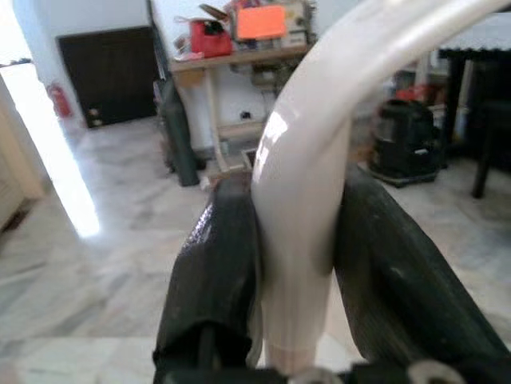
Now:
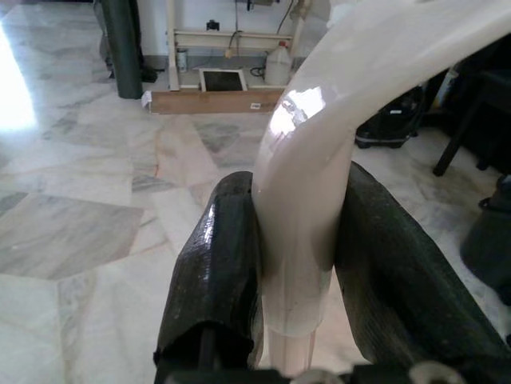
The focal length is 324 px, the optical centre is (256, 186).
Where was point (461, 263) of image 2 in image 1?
out of view
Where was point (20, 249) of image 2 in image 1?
[137, 317]
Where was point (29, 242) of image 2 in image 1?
[143, 310]
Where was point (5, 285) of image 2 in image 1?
[134, 346]
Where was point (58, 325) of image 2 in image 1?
hidden
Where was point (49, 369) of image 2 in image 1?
out of view
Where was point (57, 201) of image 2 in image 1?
[155, 275]
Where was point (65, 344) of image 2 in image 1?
out of view
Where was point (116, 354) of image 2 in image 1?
out of view
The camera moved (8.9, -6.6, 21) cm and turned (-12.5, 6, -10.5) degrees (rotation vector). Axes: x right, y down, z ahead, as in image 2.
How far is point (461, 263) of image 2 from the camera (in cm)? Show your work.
Match in image 1: out of view, so can't triangulate
Depth by eye ≈ 106.3 cm
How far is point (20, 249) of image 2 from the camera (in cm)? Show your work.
Match in image 1: (137, 317)
Lens distortion: small
Without the rotation = (137, 317) rotated by (12.5, -6, 10.5) degrees = (89, 219)
Disparity in x = 89 − 20 = 69 px
Pixels from centre = 89 − 256 = -167 px
Depth = (focal length × move right − pixels from centre × move ahead) ÷ disparity = (324 × 8.9 − (-167) × 21) ÷ 69 = (2883.6 − (-3507)) ÷ 69 = 6390.6 ÷ 69 = 92.6 cm
